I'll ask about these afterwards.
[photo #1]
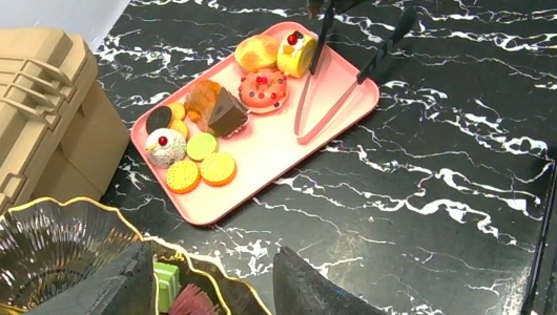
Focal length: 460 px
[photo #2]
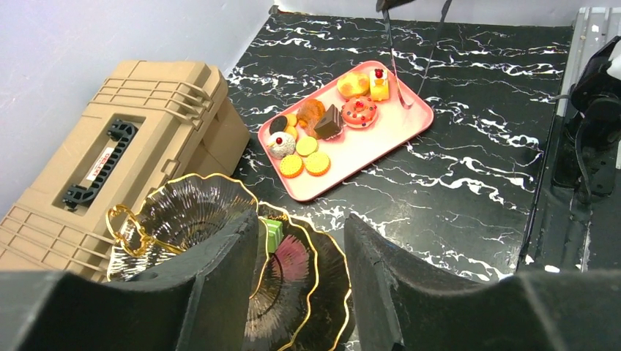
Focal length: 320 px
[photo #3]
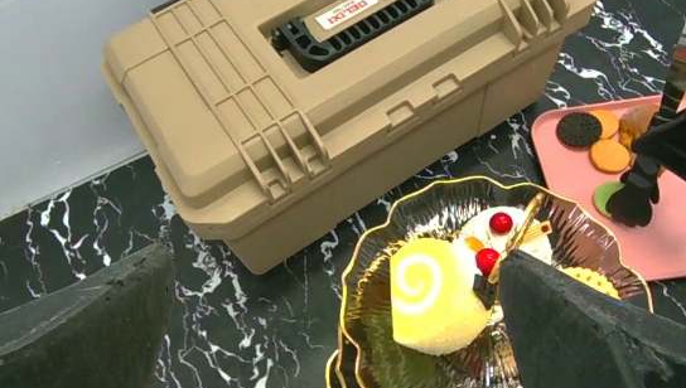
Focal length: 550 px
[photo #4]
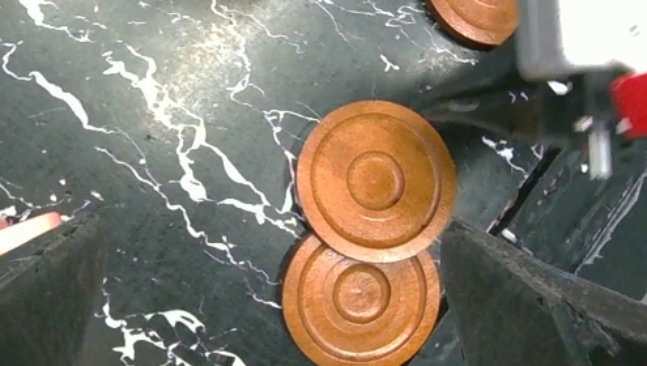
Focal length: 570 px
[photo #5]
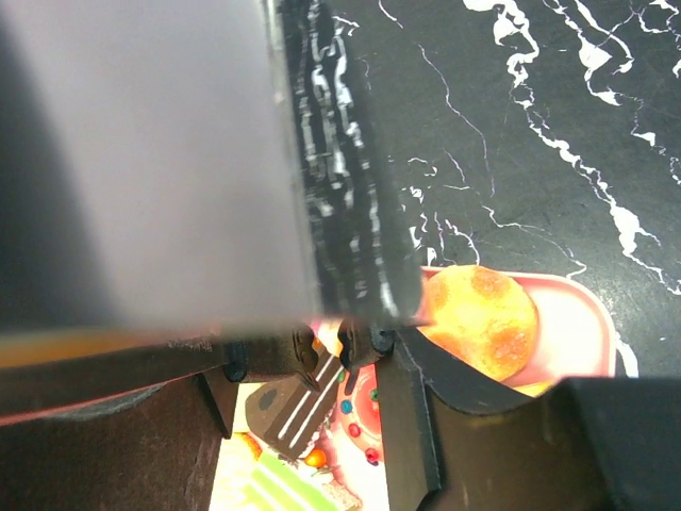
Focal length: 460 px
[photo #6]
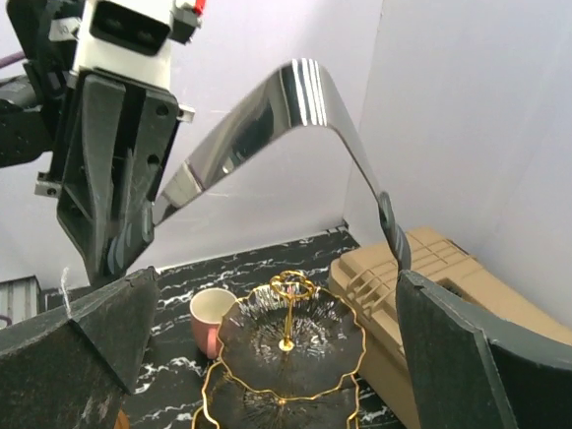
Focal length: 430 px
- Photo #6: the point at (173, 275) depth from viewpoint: 92.1 cm
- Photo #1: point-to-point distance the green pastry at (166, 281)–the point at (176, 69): 44.2 cm
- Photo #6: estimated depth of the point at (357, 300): 64.9 cm
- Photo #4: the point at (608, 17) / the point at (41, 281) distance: 17.1 cm
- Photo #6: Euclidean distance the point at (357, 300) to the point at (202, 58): 50.9 cm
